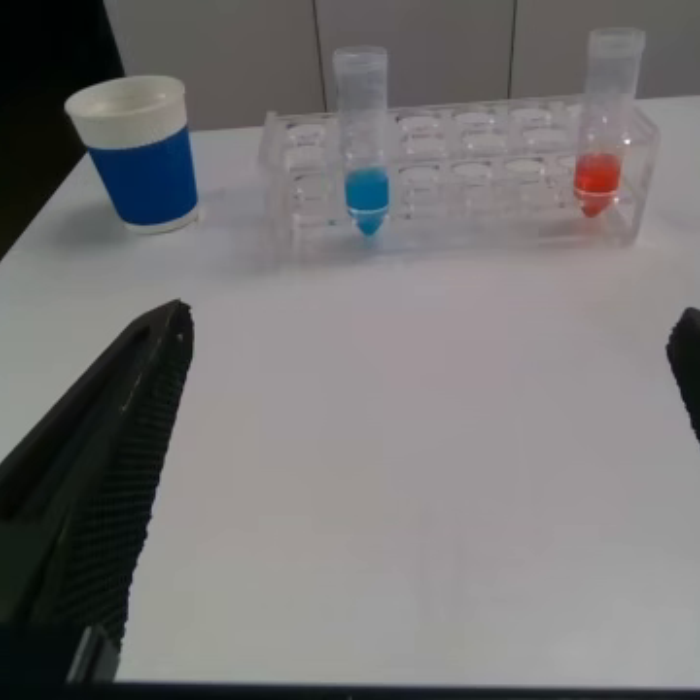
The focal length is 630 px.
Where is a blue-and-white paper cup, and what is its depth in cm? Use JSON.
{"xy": [131, 115], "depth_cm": 39.4}
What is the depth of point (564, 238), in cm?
41.8
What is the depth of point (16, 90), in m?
3.247
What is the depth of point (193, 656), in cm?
22.4
